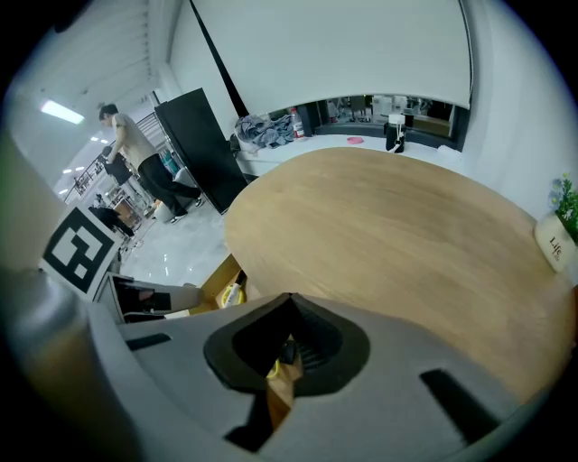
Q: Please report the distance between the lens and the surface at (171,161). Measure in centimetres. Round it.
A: 313 centimetres
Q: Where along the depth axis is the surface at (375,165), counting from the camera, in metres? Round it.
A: 0.31 metres
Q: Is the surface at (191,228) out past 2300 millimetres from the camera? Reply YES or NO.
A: NO
